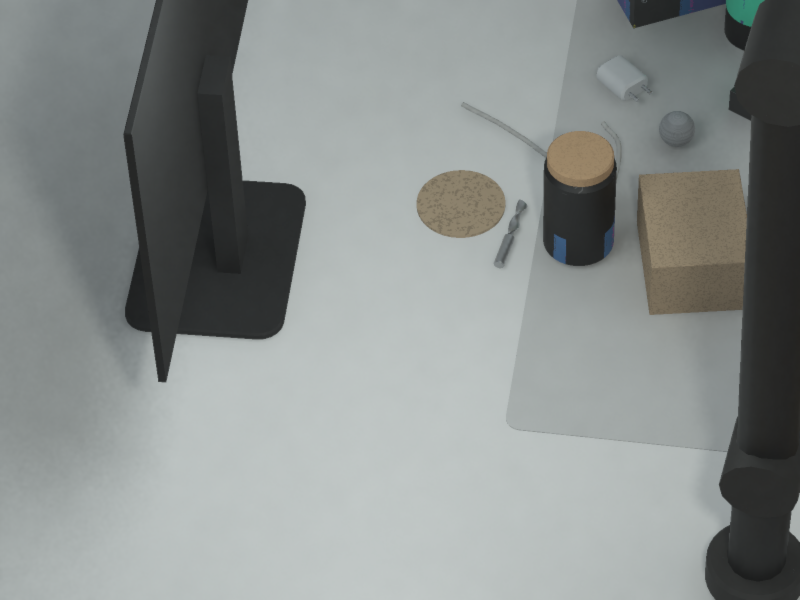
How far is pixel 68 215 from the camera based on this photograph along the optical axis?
3.27 m

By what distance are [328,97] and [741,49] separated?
0.47m

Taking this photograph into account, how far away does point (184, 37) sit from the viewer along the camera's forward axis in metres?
2.90

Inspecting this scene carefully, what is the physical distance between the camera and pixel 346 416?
10.077 ft

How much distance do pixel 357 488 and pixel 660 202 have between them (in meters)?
0.45

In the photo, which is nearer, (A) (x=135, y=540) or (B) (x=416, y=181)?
(A) (x=135, y=540)

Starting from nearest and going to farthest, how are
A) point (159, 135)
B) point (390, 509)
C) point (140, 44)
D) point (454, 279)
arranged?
point (159, 135)
point (390, 509)
point (454, 279)
point (140, 44)

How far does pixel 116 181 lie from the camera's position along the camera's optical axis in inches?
129.84

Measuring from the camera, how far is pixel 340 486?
3.01 m

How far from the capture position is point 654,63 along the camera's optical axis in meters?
3.39

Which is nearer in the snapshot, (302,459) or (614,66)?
(302,459)

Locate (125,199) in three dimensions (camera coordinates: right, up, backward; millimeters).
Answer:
(-301, 110, -3280)

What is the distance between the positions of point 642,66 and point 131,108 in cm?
87.4

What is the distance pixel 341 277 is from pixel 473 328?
159mm

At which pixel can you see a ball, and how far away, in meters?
(677, 129), 3.276 meters

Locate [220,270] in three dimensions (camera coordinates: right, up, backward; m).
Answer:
(-0.191, 0.031, -3.190)

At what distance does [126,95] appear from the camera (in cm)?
338.5

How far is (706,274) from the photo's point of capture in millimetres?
3102
